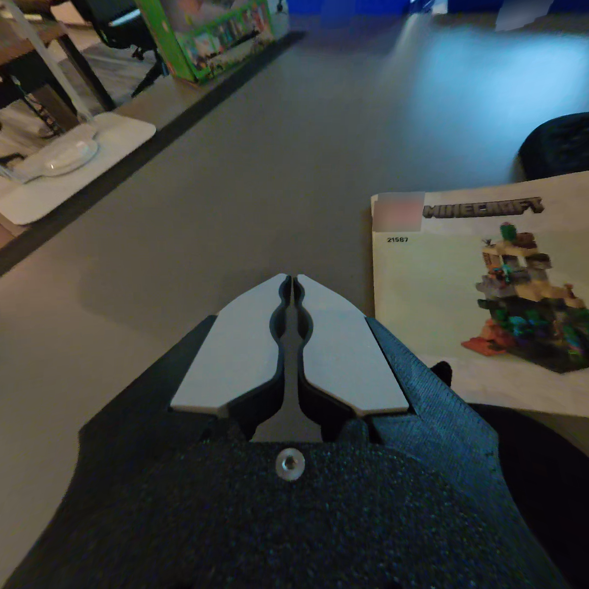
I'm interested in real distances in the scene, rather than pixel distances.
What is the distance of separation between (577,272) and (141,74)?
3.589 m

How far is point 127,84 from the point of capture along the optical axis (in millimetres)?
2381

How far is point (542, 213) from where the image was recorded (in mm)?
191

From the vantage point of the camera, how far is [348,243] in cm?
21.9

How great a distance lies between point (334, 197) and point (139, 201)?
22.9cm

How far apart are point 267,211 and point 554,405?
10.01 inches

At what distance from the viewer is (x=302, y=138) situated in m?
0.308

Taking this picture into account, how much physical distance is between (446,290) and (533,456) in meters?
0.102

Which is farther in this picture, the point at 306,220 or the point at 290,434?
the point at 306,220

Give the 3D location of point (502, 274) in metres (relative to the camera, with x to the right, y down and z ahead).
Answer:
(0.151, -0.015, 0.179)

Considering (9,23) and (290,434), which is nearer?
(290,434)

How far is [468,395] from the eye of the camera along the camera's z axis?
147 millimetres

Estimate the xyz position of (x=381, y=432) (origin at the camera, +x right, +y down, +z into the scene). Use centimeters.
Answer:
(2.1, 3.3, 5.9)

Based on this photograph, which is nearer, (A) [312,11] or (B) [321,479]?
(B) [321,479]

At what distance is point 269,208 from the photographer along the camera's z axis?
256 mm

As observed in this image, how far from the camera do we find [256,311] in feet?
0.320

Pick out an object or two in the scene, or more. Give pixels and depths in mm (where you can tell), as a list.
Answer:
- green lego box (220, 41): 415 mm
- grey table (255, 191): 272 mm
- blue bin (350, 5)
- lego instruction booklet (471, 286): 178 mm

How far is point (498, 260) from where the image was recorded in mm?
184
